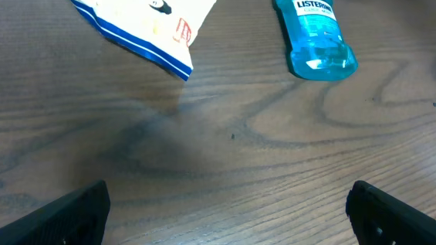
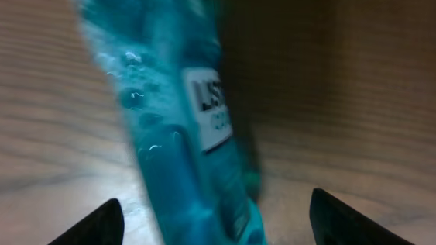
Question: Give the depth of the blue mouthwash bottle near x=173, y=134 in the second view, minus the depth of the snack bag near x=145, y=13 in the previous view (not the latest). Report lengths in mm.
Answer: -134 mm

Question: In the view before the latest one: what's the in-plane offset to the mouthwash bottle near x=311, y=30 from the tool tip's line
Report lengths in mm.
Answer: right by 91 mm, up by 28 mm

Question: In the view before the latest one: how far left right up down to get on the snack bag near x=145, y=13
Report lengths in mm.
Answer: left by 67 mm, up by 51 mm

